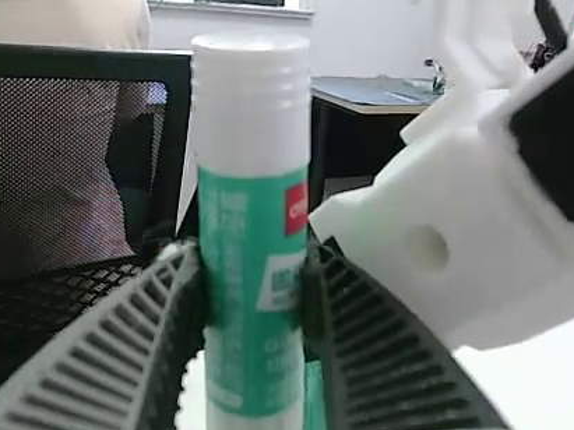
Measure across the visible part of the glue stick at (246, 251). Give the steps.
True size: about 1.9 cm
Edges: (201, 251), (305, 251)
Size in pixels = 305 - 201 = 104 px
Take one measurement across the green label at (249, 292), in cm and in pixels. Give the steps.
True size: about 1.7 cm
Edges: (210, 292), (299, 292)
Size in pixels = 299 - 210 = 89 px
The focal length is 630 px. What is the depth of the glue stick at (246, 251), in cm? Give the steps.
Depth = focal length * true size / size in pixels = 630 * 1.9 / 104 = 11.5 cm
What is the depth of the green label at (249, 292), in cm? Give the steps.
Depth = focal length * true size / size in pixels = 630 * 1.7 / 89 = 12.0 cm
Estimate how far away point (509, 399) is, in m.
0.51
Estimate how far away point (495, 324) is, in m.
0.14
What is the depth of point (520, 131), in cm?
11.7
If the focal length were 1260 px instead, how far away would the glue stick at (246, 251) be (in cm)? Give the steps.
Depth = focal length * true size / size in pixels = 1260 * 1.9 / 104 = 23.0 cm
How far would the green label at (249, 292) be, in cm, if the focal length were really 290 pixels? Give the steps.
Depth = focal length * true size / size in pixels = 290 * 1.7 / 89 = 5.5 cm
